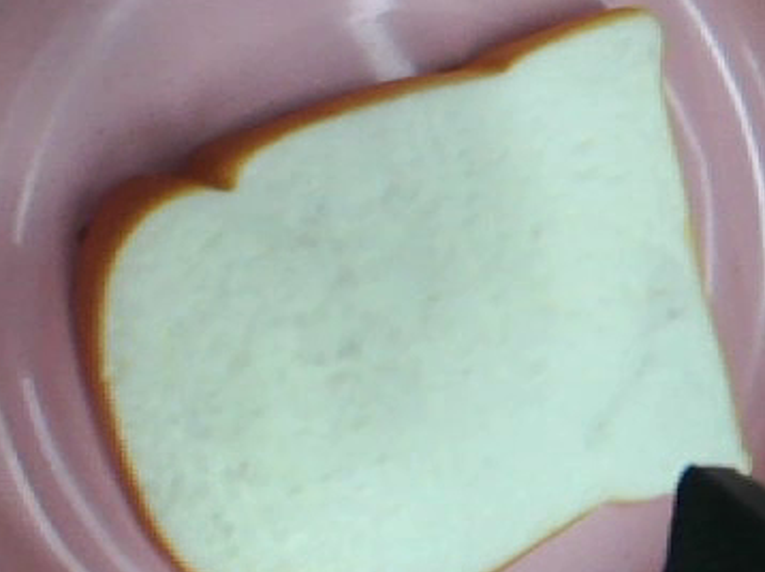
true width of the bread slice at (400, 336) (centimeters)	12.6
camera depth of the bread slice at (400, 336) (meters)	0.201
